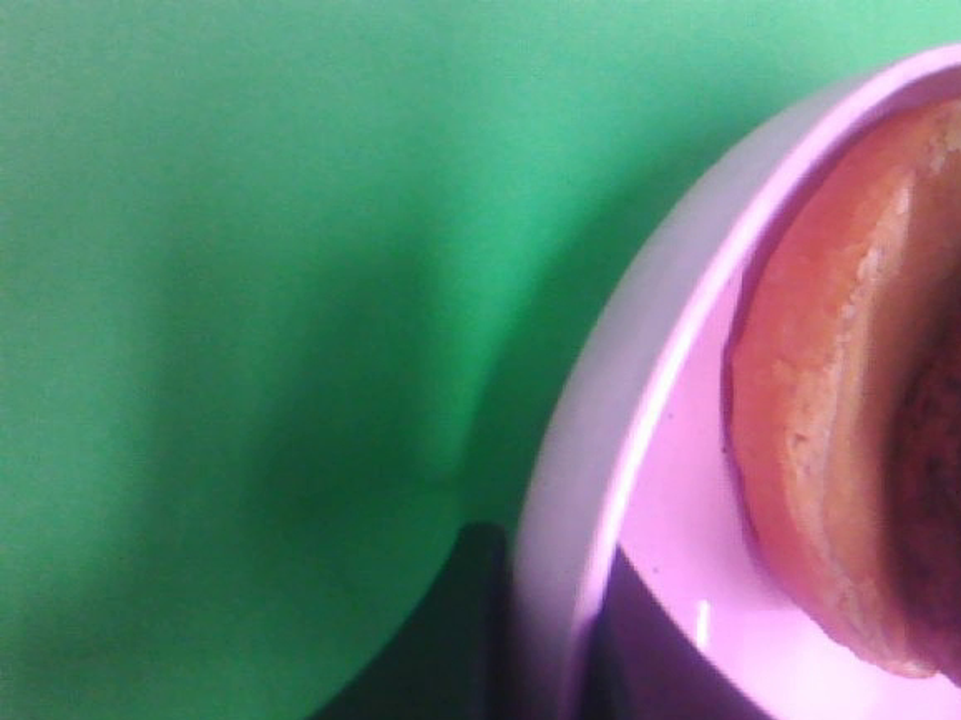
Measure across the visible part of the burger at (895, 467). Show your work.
Physical span ≈ 8.6 cm
Opposite edges: (895, 113), (895, 672)
Span in pixels = 672 - 113 = 559 px
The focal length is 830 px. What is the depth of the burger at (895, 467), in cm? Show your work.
Depth = focal length × physical span / span in pixels = 830 × 8.6 / 559 = 12.8 cm
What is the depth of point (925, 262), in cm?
12.4
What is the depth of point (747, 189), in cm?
9.9
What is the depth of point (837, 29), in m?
0.16
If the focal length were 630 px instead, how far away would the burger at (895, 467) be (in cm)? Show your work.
Depth = focal length × physical span / span in pixels = 630 × 8.6 / 559 = 9.7 cm
